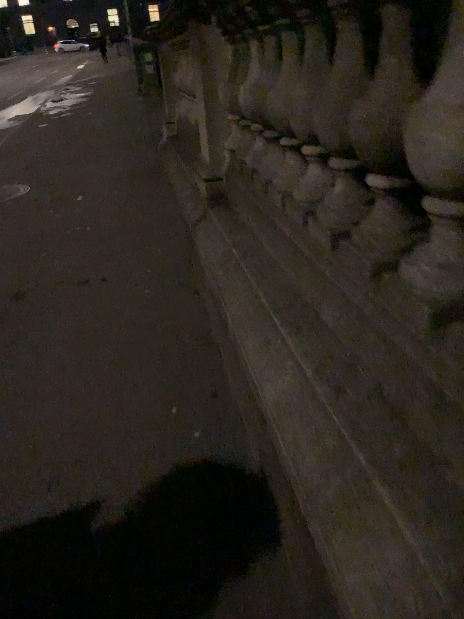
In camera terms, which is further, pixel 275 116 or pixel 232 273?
pixel 232 273

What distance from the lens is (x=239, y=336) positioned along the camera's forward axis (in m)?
1.78

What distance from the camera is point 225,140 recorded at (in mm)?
2699

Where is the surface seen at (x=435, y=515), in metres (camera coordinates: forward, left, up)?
(0.84, -0.33, -0.35)

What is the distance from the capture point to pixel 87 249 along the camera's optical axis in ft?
12.3

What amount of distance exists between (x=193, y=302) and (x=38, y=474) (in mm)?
1280

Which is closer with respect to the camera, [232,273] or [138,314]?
[232,273]

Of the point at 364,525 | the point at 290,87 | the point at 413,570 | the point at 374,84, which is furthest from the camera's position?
the point at 290,87

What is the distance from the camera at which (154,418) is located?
2035 mm

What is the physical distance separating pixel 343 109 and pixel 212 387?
1.31 meters

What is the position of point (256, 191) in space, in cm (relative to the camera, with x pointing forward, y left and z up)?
(228, -11, 50)

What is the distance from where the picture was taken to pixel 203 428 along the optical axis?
196cm

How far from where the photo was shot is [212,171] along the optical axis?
9.39 feet

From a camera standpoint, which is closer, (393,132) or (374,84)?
(393,132)

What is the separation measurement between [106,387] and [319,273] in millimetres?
1188

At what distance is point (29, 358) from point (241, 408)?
1.22 m

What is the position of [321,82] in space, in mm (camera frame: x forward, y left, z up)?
(1452, -256, 625)

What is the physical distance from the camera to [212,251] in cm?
246

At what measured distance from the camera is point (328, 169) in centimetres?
156

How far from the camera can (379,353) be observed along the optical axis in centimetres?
112

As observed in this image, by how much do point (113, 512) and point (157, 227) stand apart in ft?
8.63

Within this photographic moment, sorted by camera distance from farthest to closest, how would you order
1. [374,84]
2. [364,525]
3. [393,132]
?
[374,84]
[393,132]
[364,525]

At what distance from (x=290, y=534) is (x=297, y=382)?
385 millimetres
